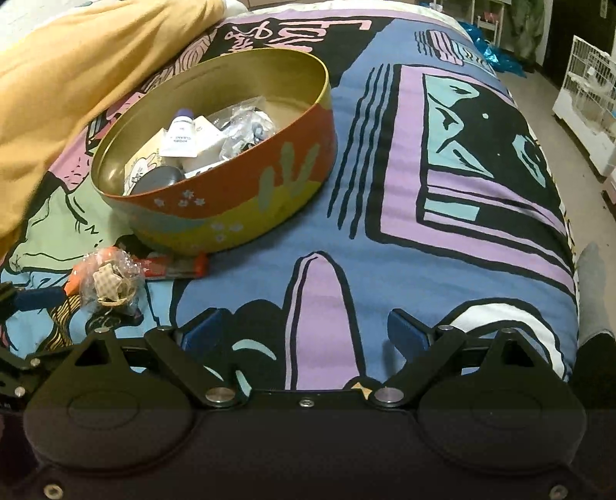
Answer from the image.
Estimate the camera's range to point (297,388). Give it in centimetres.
Approximately 16.7cm.
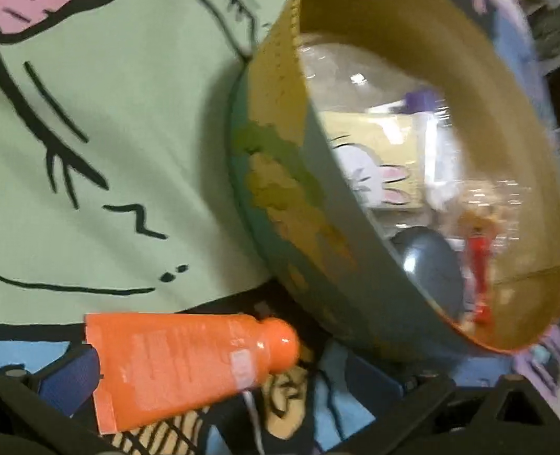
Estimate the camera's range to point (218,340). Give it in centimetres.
Approximately 16.5cm.
